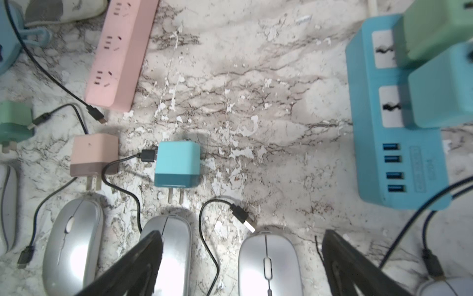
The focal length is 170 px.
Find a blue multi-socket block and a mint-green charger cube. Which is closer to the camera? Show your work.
Blue multi-socket block: pixel (401, 168), depth ≈ 13.6 cm
Mint-green charger cube: pixel (178, 157), depth ≈ 16.7 cm
Depths: 13.6 < 16.7
Closer to the camera: blue multi-socket block
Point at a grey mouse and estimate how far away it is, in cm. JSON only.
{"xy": [71, 252], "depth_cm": 17.5}
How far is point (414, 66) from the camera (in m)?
0.142
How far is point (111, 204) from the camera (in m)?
0.201
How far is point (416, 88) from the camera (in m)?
0.127
